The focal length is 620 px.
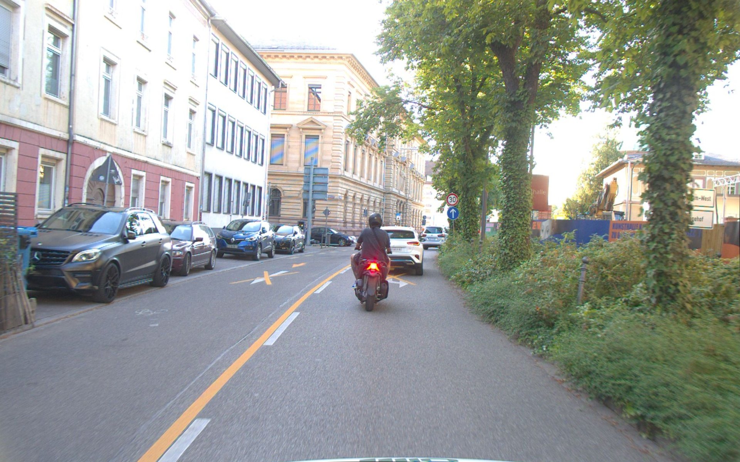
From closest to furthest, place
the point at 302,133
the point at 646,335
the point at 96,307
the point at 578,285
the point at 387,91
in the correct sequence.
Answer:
the point at 646,335, the point at 578,285, the point at 96,307, the point at 387,91, the point at 302,133

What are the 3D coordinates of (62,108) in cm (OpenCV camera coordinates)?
(-935, -338, 1855)

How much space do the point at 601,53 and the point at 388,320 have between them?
16.4 ft

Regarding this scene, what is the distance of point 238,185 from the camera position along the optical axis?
39.2 m

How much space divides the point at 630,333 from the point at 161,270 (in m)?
10.9

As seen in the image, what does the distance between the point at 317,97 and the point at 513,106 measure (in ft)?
179

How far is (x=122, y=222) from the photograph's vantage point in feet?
40.9

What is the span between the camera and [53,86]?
18.6 m

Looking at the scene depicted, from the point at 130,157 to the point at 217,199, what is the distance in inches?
487

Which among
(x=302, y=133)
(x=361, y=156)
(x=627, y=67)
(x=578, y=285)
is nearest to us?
(x=627, y=67)

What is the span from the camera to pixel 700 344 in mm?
4660

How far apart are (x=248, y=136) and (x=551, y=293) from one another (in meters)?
35.1

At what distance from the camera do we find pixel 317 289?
1409cm

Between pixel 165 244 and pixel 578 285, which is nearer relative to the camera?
pixel 578 285

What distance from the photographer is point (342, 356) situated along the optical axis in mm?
7108

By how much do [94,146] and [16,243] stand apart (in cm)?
1271

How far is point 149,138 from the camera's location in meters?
25.0

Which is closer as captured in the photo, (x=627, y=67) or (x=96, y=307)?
(x=627, y=67)

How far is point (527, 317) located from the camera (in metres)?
8.35

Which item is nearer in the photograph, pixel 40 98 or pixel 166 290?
pixel 166 290

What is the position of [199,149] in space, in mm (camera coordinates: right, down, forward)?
(-8974, -3786, 31678)

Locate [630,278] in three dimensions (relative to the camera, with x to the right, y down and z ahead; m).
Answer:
(3.65, 0.70, 8.92)

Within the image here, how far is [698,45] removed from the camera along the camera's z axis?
20.0ft
